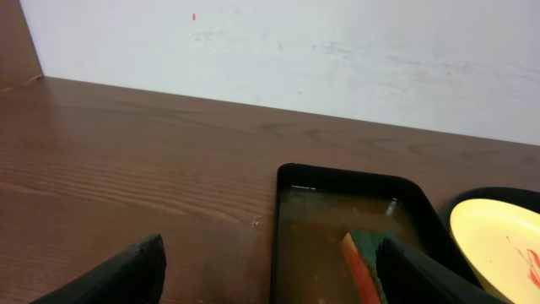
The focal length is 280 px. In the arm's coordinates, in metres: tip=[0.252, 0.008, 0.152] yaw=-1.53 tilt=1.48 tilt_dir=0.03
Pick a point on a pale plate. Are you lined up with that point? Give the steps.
Pale plate: pixel (494, 226)
Spot straight below the gripper: below the picture
Error right in the picture ≈ 0.306 m
Error up in the picture ≈ 0.185 m
Picture right, in the arm's axes = (cos(yaw), sin(yaw)) = (cos(-1.53), sin(-1.53)) = (0.041, -0.999)
Picture up, in the arm's axes = (-sin(yaw), cos(yaw)) = (0.999, 0.041)
Move = error right × picture right + error up × picture up = 0.306 × (0.041, -0.999) + 0.185 × (0.999, 0.041) = (0.197, -0.298) m
Goal = tip + move = (0.252, 0.008) + (0.197, -0.298) = (0.449, -0.290) m
Length of the move = √(0.197² + (-0.298)²) = 0.357 m
Lined up (within 0.02 m)? 0.357 ≥ 0.02, so no
